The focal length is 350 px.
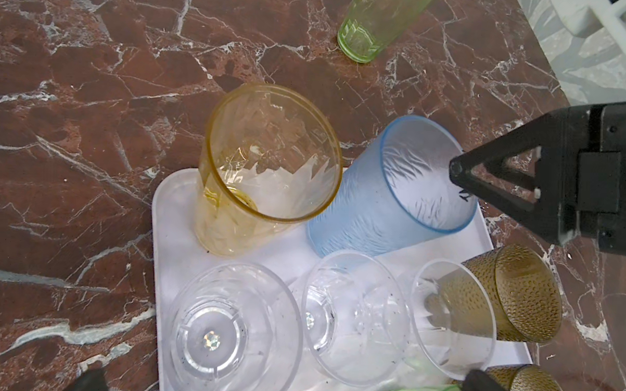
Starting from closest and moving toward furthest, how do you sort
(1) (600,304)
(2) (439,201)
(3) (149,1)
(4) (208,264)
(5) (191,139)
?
(2) (439,201)
(4) (208,264)
(5) (191,139)
(3) (149,1)
(1) (600,304)

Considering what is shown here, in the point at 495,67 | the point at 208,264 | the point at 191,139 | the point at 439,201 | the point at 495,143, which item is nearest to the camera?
the point at 495,143

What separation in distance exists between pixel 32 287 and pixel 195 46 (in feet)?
0.853

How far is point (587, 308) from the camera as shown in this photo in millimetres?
501

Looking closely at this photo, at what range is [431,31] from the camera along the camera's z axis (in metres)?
0.570

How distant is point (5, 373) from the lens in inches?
8.64

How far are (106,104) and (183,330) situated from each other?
0.201 m

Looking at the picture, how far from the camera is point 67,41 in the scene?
0.310 m

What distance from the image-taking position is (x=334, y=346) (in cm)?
32.2

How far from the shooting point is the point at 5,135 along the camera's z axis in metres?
0.264

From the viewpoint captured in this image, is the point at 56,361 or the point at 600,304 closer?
the point at 56,361

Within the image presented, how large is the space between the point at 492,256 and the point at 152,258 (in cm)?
29.0

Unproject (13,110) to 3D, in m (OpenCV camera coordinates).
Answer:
(-0.248, -0.066, 0.272)

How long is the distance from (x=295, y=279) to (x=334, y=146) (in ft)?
0.497

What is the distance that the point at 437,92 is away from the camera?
1.716 feet

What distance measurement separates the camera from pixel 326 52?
0.451 m

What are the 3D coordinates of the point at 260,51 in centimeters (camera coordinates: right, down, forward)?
(-6.2, -15.7, 40.6)

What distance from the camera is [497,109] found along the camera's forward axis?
0.572 m

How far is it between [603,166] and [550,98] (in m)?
0.579

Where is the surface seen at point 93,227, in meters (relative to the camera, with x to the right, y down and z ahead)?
(-0.177, 0.024, 0.270)

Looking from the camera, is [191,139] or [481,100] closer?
[191,139]

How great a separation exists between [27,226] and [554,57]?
0.904 m

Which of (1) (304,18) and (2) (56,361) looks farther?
(1) (304,18)
